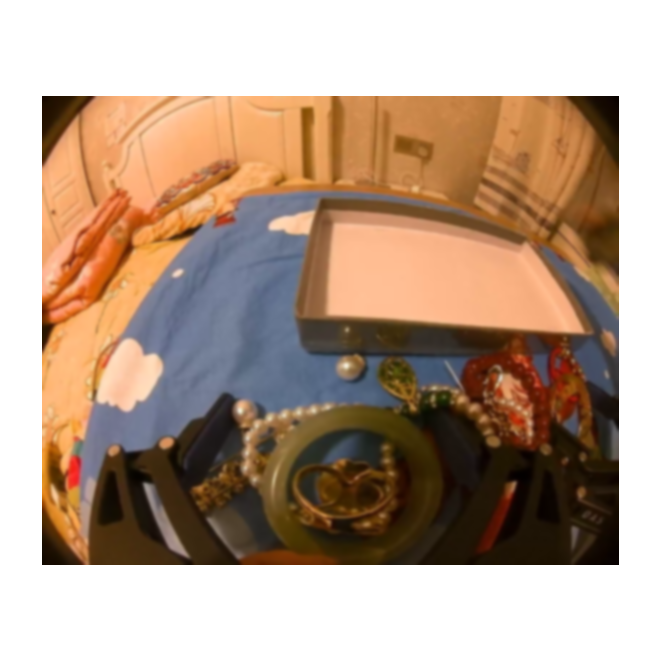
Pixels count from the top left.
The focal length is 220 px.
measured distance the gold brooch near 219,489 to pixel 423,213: 29.6 centimetres.
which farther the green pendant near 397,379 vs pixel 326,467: The green pendant near 397,379.
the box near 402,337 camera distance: 11.4 centimetres.
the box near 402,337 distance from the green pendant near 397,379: 2.3 centimetres.
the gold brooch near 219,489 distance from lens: 8.0 centimetres.
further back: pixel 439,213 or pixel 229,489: Pixel 439,213.
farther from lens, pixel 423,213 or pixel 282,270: Pixel 423,213.
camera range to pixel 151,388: 11.2 centimetres.
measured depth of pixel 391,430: 8.6 centimetres.
